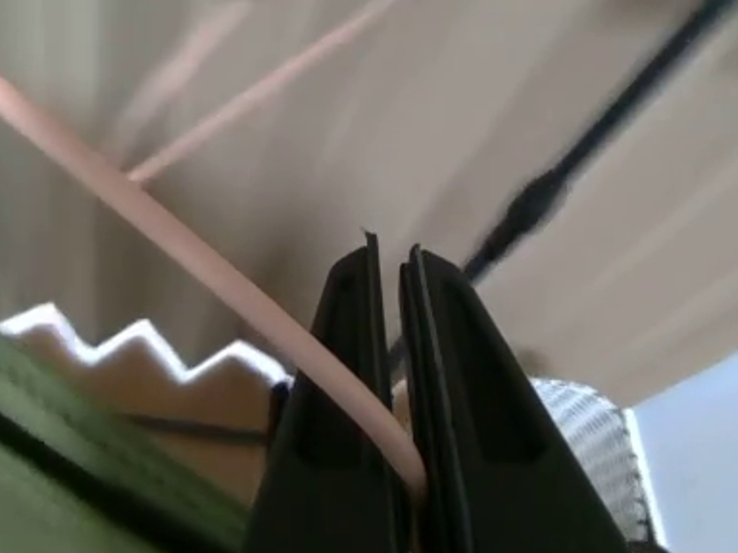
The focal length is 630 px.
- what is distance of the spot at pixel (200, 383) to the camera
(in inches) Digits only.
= 46.1
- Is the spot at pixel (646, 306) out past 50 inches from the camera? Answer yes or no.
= no
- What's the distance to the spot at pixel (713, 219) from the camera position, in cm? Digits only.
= 80.9
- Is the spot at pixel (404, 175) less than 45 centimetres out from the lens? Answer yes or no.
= no
